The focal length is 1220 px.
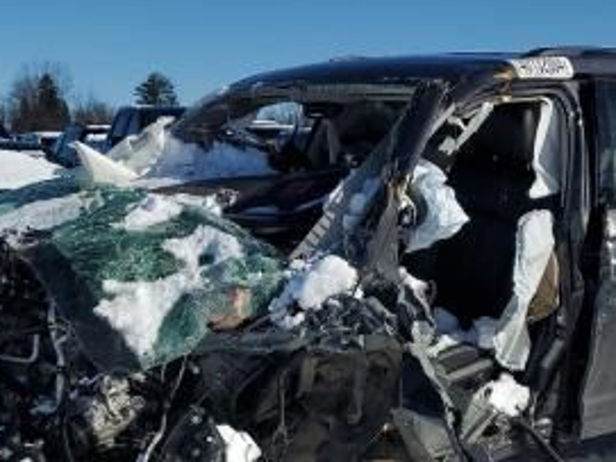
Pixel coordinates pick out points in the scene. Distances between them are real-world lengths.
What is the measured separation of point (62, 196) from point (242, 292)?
1.05 meters

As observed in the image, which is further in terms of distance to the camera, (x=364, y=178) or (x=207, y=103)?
(x=207, y=103)

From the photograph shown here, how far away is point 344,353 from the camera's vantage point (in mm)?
3968

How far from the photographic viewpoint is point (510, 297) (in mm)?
4754

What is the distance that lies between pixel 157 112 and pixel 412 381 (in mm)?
14031

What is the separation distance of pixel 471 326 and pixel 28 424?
5.87 feet

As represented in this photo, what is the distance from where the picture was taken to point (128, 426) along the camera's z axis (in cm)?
393

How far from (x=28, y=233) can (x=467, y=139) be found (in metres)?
1.81

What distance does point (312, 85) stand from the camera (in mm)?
5660

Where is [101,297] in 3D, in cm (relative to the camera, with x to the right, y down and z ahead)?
(-64, 20, 379)

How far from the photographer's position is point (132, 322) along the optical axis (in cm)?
374

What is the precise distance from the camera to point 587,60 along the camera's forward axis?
204 inches

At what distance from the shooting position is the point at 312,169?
568 centimetres

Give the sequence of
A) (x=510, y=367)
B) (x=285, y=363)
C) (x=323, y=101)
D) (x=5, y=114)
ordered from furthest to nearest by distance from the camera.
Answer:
(x=5, y=114), (x=323, y=101), (x=510, y=367), (x=285, y=363)

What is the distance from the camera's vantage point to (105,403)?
3.89m

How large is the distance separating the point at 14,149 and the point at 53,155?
1.18 meters

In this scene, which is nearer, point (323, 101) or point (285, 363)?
point (285, 363)

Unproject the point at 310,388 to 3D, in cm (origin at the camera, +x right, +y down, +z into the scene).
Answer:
(1, 51, 394)

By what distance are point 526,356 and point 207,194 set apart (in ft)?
4.76

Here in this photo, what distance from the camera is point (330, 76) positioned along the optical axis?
559 centimetres

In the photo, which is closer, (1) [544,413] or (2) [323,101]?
(1) [544,413]

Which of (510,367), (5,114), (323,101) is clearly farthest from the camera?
(5,114)

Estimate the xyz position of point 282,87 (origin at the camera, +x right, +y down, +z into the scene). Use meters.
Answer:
(-0.12, -0.67, 5.87)
